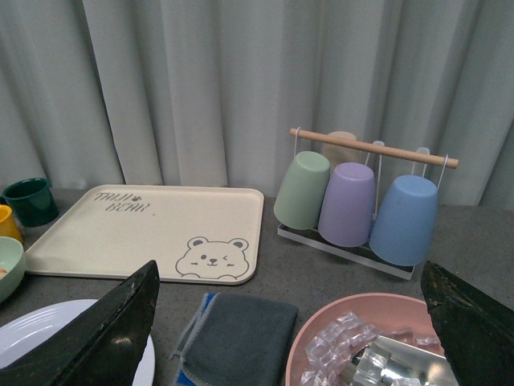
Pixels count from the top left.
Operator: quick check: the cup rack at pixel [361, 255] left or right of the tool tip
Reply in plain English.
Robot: Compared with the jaws, the cup rack at pixel [361, 255] is off to the right.
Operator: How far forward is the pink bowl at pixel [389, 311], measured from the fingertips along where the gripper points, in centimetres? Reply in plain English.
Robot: The fingertips would draw even with the pink bowl at pixel [389, 311] after a forward move of 14.7 cm.
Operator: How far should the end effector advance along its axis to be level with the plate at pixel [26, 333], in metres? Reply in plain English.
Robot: The gripper's remaining advance to be level with the plate at pixel [26, 333] is 0.178 m.
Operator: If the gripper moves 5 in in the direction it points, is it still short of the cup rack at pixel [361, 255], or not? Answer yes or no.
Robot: Yes
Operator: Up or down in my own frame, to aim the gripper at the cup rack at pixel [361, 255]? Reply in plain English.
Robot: To aim directly at the cup rack at pixel [361, 255], the end effector must shift, in its own frame, down.
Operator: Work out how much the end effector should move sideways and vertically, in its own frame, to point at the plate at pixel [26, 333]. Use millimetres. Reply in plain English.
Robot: The alignment correction needed for the plate at pixel [26, 333] in the gripper frame is 295 mm to the left and 273 mm down.
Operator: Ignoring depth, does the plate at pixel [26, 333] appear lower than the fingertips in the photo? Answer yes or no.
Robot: Yes.
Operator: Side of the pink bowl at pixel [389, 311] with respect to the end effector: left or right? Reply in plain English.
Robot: In the photo, the pink bowl at pixel [389, 311] is found to the right of the gripper.
